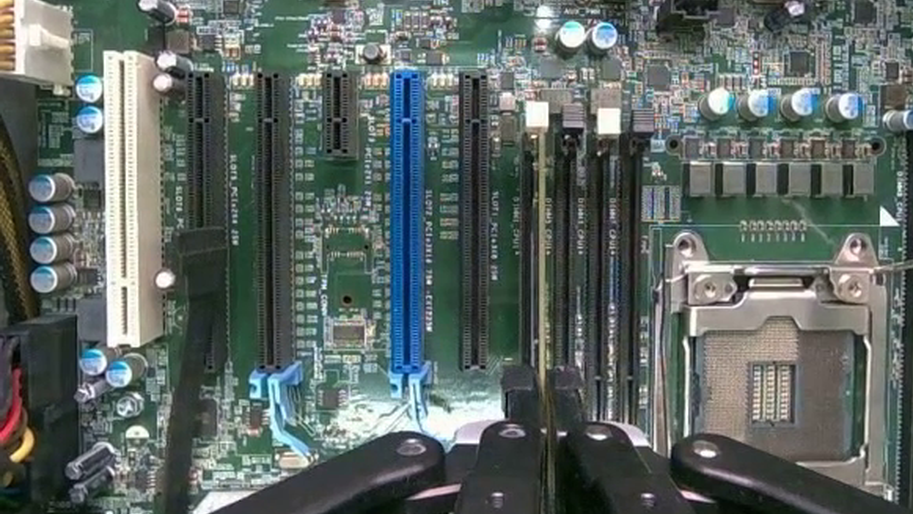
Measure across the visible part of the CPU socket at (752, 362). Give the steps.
Physical size ~ 7.1 cm
Opposite edges: (671, 362), (887, 362)
Size in the image = 887 - 671 = 216 px
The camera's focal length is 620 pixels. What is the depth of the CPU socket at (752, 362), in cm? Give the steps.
Depth = focal length * physical size / size in the image = 620 * 7.1 / 216 = 20.4 cm
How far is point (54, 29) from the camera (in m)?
0.181
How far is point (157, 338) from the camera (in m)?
0.194
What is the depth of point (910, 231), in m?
0.200
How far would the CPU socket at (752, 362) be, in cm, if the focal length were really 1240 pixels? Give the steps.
Depth = focal length * physical size / size in the image = 1240 * 7.1 / 216 = 40.8 cm
